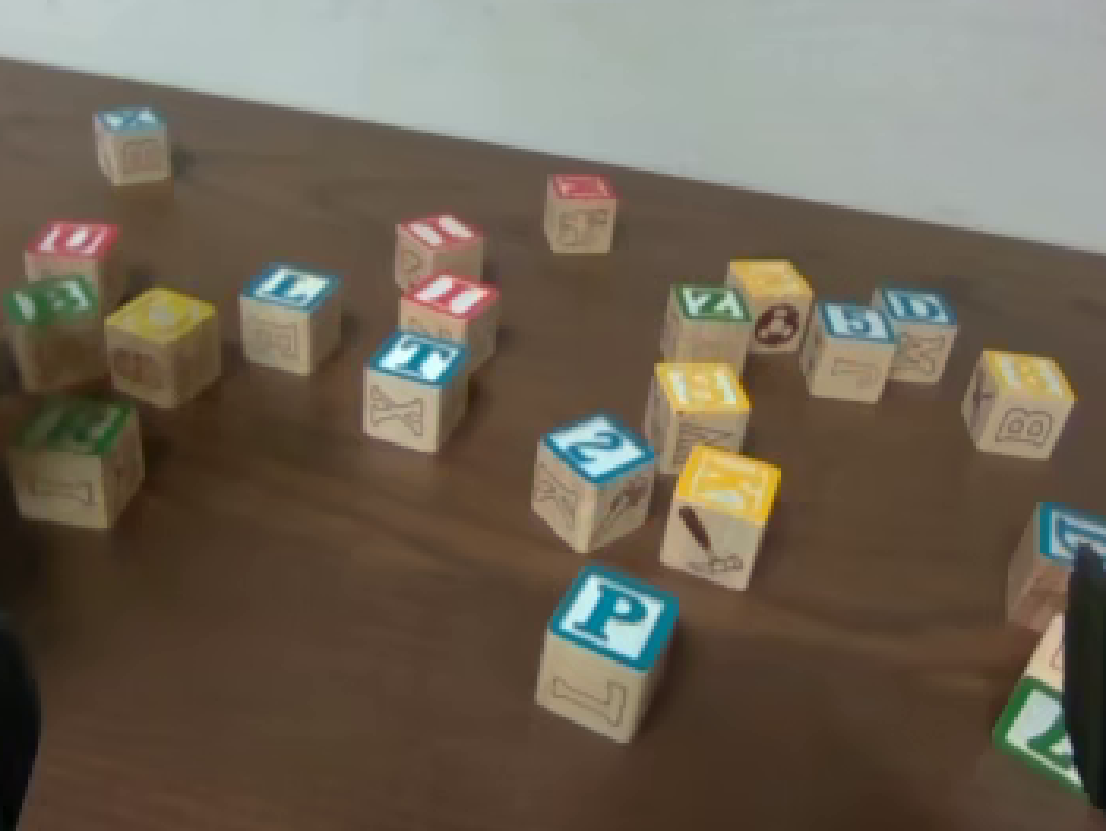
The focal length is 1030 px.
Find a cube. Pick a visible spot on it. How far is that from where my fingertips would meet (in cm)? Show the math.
Where the fingertips would meet: pixel (541, 710), depth: about 9.5 cm
Cube: pixel (605, 649), depth: about 27.0 cm
Ahead = object depth - fingertip depth = 27.0 - 9.5 = 17.5 cm
Right of the fingertips: about 1.6 cm
Down from the fingertips: about 4.8 cm
Total distance = sqrt(ahead^2 + right^2 + down^2) = sqrt(17.5^2 + 1.6^2 + 4.8^2) = 18.2 cm
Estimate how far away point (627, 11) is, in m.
0.578
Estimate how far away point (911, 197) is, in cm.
59.9
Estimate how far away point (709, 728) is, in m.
0.289
